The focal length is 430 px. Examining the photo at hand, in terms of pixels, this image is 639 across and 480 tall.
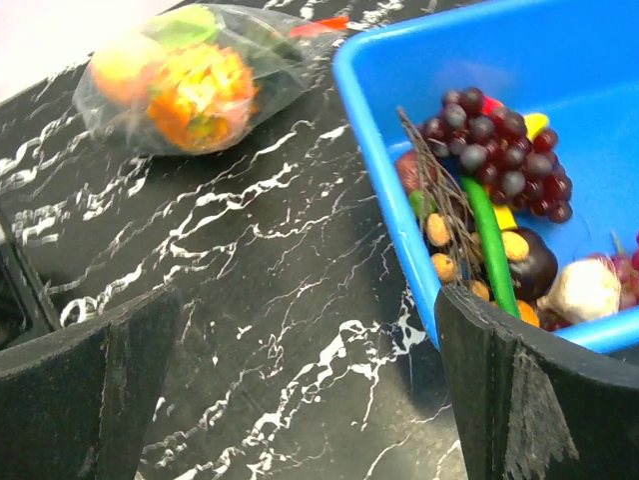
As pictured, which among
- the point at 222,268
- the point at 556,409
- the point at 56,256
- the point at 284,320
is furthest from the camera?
the point at 56,256

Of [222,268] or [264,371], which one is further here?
[222,268]

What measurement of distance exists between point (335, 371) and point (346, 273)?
91 millimetres

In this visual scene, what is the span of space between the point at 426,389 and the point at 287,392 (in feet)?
0.38

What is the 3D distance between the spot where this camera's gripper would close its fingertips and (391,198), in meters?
0.16

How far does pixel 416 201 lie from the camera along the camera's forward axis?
340 mm

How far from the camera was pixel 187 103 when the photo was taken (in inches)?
16.05

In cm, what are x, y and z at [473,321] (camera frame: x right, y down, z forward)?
(4.0, 2.1, 11.1)

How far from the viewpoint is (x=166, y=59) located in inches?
16.76

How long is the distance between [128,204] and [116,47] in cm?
16.2

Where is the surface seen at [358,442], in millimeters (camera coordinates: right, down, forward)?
(31, 157, 334)

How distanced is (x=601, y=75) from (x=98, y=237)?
1.853 feet

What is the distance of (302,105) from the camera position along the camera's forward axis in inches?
20.64

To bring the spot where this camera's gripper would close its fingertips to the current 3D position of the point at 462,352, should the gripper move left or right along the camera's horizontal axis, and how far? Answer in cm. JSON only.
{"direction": "right", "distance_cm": 4.5}

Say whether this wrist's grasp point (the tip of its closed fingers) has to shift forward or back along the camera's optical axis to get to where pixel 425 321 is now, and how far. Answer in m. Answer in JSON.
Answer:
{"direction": "forward", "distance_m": 0.095}

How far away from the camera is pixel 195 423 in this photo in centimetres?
35.8

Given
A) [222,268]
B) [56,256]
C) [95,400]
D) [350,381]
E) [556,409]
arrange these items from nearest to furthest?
1. [556,409]
2. [95,400]
3. [350,381]
4. [222,268]
5. [56,256]

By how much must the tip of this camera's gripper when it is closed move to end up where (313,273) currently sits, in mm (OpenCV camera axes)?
(-2, 13, 262)

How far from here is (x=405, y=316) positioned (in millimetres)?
378

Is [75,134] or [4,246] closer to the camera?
[4,246]

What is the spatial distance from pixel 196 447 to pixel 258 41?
39.3 centimetres

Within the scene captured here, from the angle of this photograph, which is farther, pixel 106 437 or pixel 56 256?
pixel 56 256

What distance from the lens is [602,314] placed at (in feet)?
0.95

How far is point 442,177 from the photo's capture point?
335 millimetres

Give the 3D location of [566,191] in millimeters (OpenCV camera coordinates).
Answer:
(201, -39, 346)

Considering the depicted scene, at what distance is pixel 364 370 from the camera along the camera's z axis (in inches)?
14.17

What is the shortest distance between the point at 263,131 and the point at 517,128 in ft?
0.92
